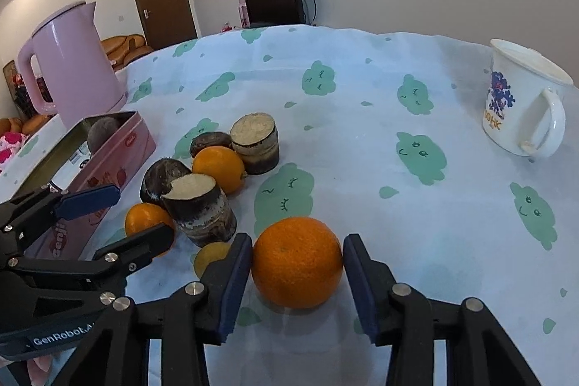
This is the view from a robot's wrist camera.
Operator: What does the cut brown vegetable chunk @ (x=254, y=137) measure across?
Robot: My estimate is 34 mm.
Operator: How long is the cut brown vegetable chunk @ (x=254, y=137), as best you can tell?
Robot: Roughly 50 mm.
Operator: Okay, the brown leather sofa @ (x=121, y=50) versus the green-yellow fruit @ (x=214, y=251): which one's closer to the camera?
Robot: Looks like the green-yellow fruit.
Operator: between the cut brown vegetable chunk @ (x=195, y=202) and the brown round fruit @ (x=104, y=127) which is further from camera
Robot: Probably the brown round fruit.
